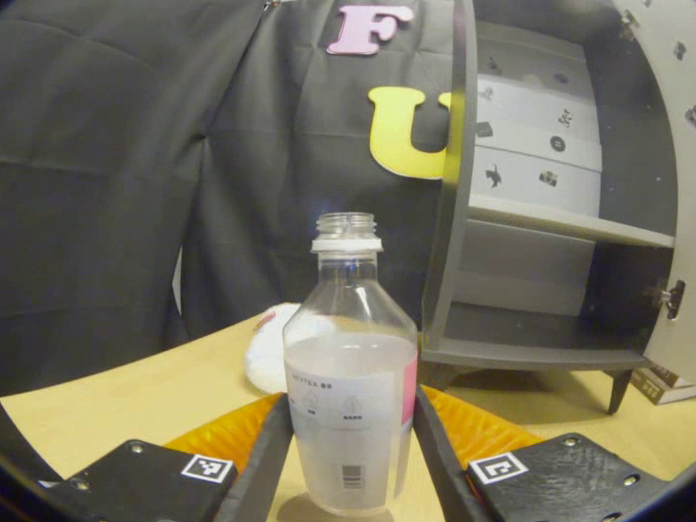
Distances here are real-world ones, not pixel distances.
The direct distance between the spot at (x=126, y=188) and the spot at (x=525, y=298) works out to 1066 millimeters.
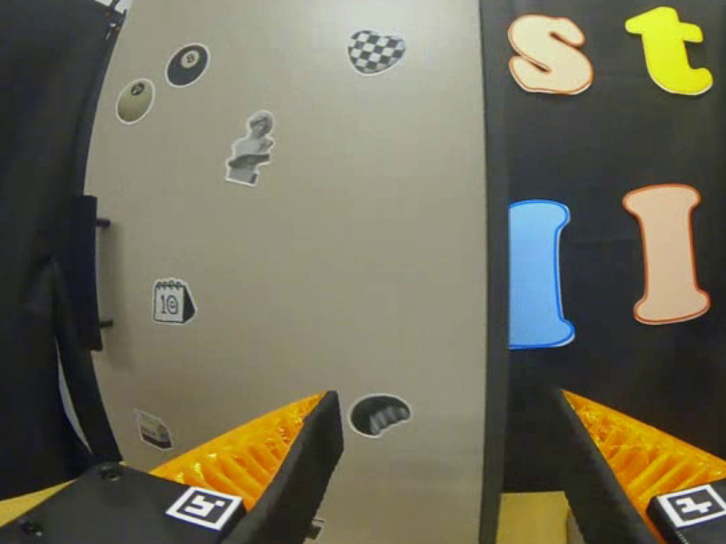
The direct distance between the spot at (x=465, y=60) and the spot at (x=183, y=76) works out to 241 millimeters.
